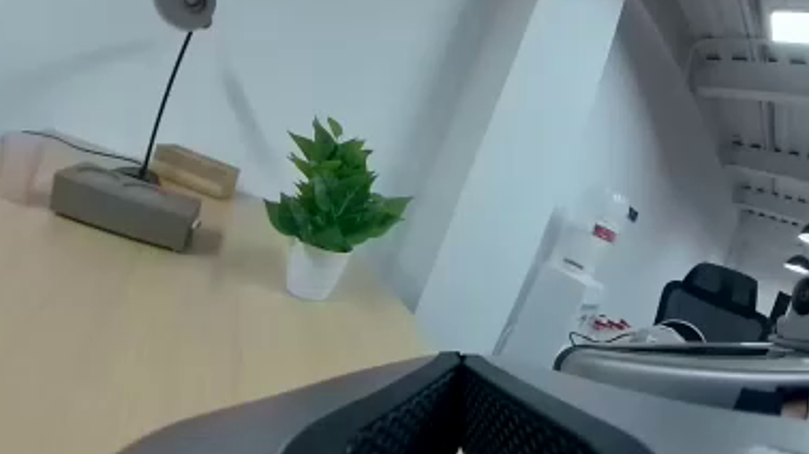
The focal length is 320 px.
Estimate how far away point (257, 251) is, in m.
0.57
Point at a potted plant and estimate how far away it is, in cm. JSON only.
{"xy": [337, 210], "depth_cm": 47.4}
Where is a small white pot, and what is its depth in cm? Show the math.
Pixel: (313, 270)
Edges: (288, 267), (338, 279)
Size in the image = √((338 - 288)² + (279 - 267)²) = 51 px
True size ≈ 8.2 cm
Distance = focal length · true size / size in the image = 320 · 8.2 / 51 = 51.5 cm
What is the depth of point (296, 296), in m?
0.48
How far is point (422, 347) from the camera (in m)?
0.50
